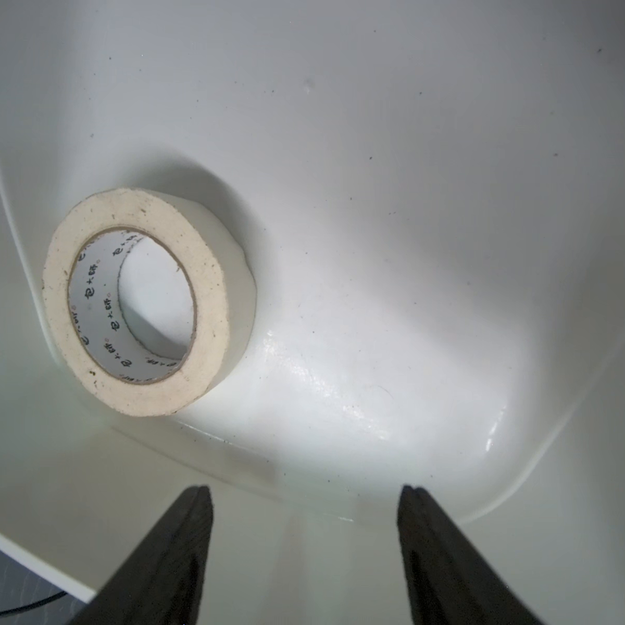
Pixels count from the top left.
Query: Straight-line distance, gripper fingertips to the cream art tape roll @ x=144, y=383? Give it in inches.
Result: 4.9
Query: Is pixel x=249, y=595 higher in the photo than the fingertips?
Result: no
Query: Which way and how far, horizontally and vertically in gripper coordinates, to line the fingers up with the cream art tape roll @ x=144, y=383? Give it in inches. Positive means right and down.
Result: [-3.5, 1.1]
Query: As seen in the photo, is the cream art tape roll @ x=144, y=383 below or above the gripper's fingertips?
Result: above
